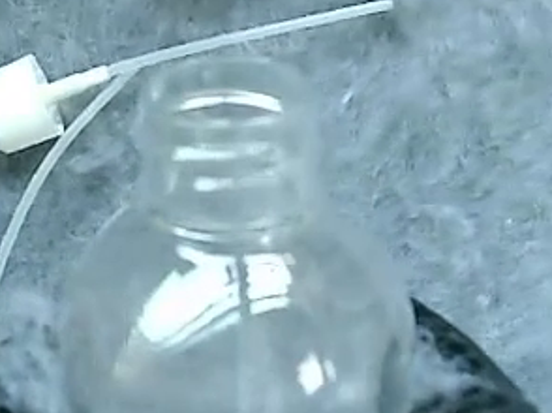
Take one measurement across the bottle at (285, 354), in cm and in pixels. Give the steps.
True size ≈ 4.5 cm
Edges: (64, 354), (408, 354)
Apparent size = 408 - 64 = 344 px
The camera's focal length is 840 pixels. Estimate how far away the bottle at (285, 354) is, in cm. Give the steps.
Depth = focal length × true size / apparent size = 840 × 4.5 / 344 = 11.0 cm
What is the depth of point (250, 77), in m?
0.238
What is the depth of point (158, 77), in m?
0.240
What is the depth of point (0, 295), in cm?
24.4
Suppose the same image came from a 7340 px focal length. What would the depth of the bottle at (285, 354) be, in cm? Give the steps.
Depth = focal length × true size / apparent size = 7340 × 4.5 / 344 = 96.0 cm
